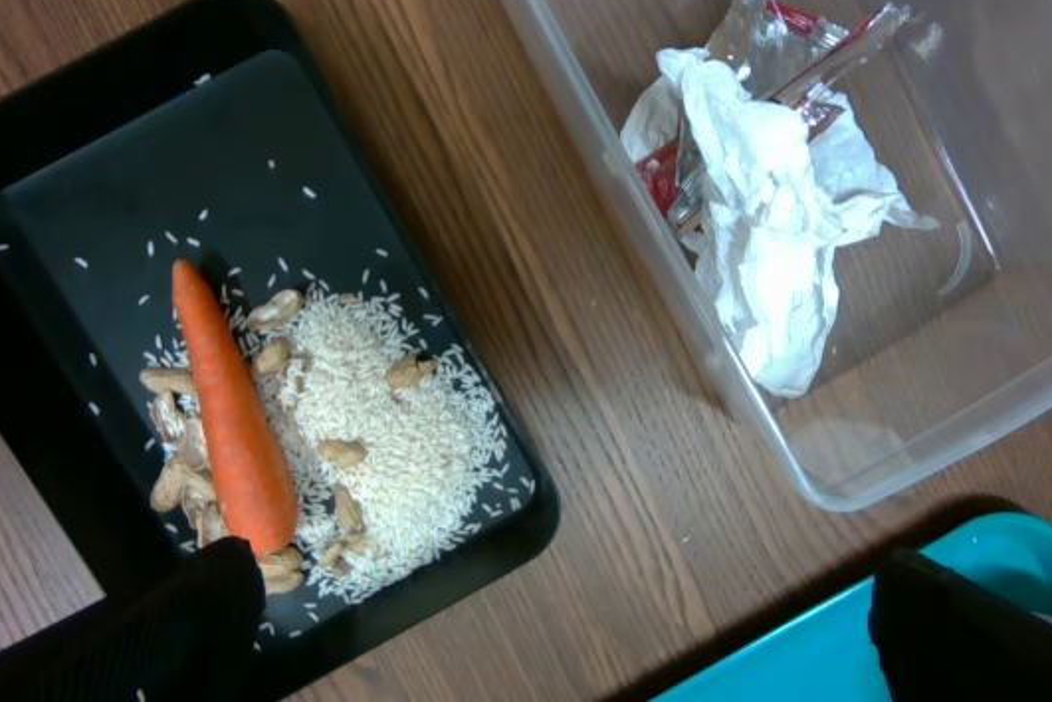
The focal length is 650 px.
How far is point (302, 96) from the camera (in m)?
0.296
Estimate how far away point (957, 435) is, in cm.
23.2
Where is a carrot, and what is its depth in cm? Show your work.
Position in the image: (246, 461)
Edges: (178, 260), (274, 550)
Size in pixels = √((274 - 178)² + (550 - 260)²) = 305 px
Real size ≈ 13.6 cm
Depth = focal length × real size / size in pixels = 650 × 13.6 / 305 = 29.0 cm
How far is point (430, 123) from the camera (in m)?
0.303
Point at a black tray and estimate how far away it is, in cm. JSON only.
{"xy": [127, 145], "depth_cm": 29.2}
